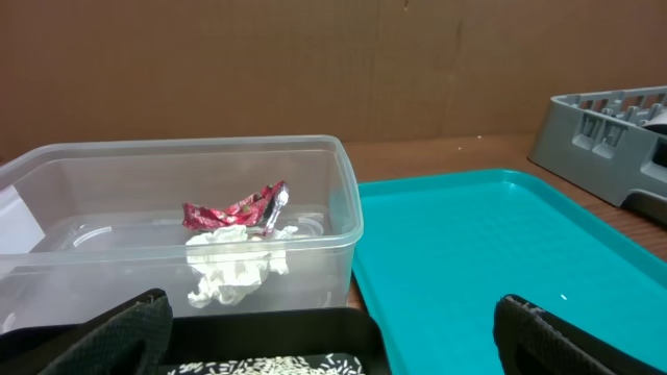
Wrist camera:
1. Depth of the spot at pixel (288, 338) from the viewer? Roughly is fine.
247 millimeters
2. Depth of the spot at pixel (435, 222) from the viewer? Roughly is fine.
406 millimeters
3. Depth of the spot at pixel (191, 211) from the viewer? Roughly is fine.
349 millimeters
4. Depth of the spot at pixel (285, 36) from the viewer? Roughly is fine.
516 millimeters
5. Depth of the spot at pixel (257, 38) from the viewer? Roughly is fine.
512 millimeters
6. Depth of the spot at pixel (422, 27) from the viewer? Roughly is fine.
541 millimeters
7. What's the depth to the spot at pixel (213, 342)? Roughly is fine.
241 millimeters
